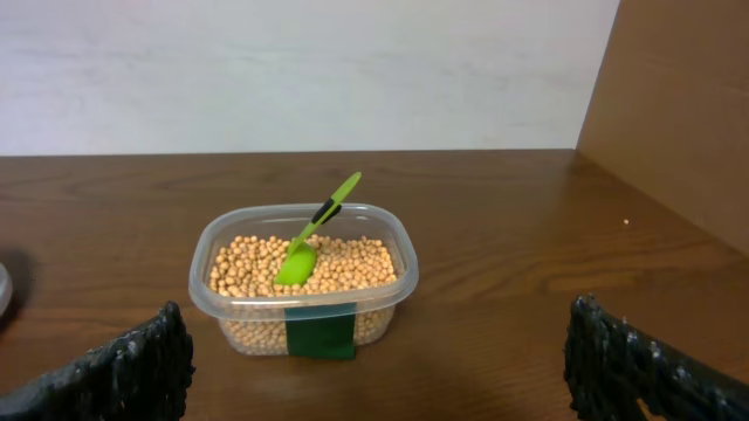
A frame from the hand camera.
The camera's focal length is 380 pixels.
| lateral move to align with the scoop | left: 5.9 centimetres |
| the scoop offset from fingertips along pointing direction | 18.3 centimetres |
